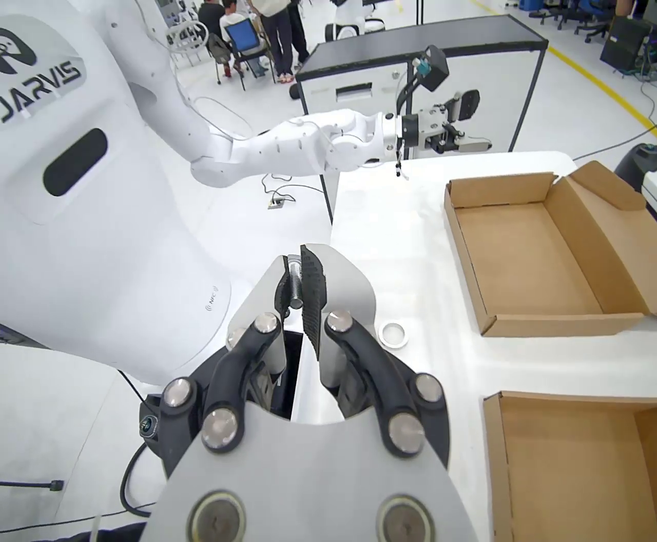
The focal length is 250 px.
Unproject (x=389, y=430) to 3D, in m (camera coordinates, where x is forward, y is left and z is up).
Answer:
(0.056, -0.017, -0.039)

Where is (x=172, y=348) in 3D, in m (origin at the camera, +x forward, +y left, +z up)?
(0.329, 0.191, -0.113)

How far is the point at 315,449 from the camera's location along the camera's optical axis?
5.5 cm

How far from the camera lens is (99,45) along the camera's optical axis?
195mm

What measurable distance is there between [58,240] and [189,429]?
0.210 metres

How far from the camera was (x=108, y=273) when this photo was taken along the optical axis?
231mm

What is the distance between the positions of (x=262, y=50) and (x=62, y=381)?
10.879 ft

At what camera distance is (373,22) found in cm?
229.5

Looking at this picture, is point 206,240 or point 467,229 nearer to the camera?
point 467,229

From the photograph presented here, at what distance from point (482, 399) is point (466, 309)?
141 mm

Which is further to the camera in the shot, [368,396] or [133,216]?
[133,216]

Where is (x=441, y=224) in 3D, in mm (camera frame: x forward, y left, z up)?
(535, -278, 88)

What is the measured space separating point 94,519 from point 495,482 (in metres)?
1.590

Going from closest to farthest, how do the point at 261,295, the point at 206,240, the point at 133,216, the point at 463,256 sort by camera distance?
the point at 261,295, the point at 133,216, the point at 463,256, the point at 206,240

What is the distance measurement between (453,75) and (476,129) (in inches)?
8.04

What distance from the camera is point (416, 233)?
1.757 ft

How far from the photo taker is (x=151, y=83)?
328 millimetres

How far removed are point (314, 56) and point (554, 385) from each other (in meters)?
1.061

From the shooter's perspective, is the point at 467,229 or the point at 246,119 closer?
the point at 467,229

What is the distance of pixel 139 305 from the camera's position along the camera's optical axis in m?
0.275

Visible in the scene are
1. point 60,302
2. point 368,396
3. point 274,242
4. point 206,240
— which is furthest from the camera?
point 206,240

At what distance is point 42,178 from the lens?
0.157 m

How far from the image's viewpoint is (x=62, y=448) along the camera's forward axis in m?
1.171
